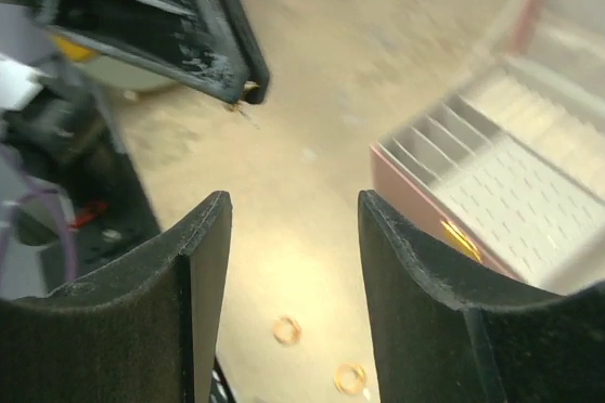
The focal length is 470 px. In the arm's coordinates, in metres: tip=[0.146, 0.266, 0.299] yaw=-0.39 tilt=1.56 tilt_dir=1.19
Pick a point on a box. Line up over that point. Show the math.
Box: pixel (568, 169)
Spot straight below the gripper: (363, 391)
Gap right in the image ~ 0.190 m
Gap up in the image ~ 0.151 m
Image right, in the arm's axes = (cos(yaw), sin(yaw)) = (cos(-0.39), sin(-0.39)) = (0.925, -0.380)
Image up, in the arm's axes = (-sin(yaw), cos(yaw)) = (0.380, 0.925)
Move = gap right * image right + gap up * image up = 0.190 * (0.925, -0.380) + 0.151 * (0.380, 0.925) = (0.233, 0.067) m
New position = tip + move = (0.146, 0.266) + (0.233, 0.067) = (0.379, 0.333) m
Length of the move = sqrt(0.233**2 + 0.067**2) = 0.242 m
Lined up before moving (within 0.02 m)? 0.242 >= 0.02, so no
